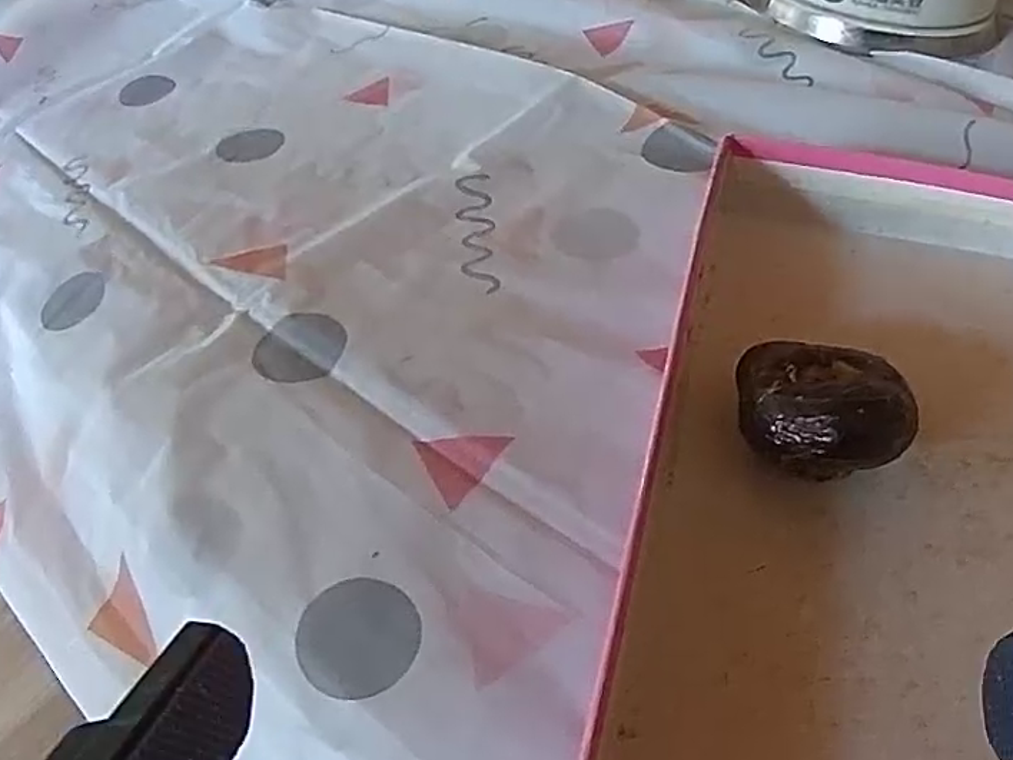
* **the dark wrinkled fruit at (824, 410) measured width:** 4.5 cm
* **camera-to-patterned cloth at (268, 274) distance:** 28.3 cm
